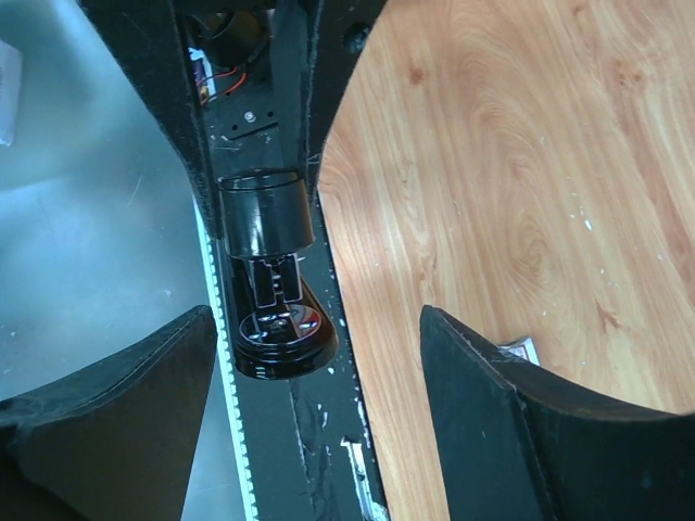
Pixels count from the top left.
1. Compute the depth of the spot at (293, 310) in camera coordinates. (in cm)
approximately 15.4 centimeters
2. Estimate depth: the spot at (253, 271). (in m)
approximately 0.145 meters
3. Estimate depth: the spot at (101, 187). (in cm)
approximately 51.1 centimeters
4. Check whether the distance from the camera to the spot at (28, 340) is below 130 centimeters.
yes
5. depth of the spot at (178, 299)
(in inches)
approximately 18.4 inches
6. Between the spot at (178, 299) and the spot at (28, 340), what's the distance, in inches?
approximately 8.2 inches
